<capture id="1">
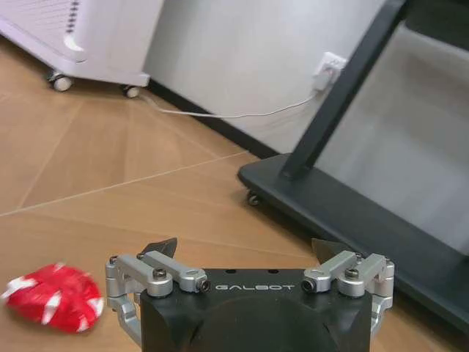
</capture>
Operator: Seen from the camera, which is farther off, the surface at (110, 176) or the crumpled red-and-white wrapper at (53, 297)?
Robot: The surface at (110, 176).
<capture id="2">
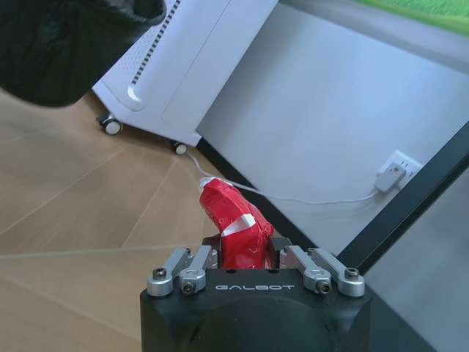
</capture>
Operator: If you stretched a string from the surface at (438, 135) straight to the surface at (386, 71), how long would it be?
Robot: 250 mm.
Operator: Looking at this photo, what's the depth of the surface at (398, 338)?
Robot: 614 mm.
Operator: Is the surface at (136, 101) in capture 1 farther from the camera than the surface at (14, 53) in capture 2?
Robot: Yes.
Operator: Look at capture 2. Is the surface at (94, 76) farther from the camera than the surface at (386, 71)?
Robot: No.
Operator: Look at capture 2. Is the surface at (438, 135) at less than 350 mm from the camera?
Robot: No.
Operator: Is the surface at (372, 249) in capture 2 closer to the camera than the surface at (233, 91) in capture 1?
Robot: Yes.
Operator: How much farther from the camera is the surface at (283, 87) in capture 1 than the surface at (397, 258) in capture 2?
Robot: 237 mm.
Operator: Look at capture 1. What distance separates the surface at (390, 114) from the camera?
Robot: 899 mm.
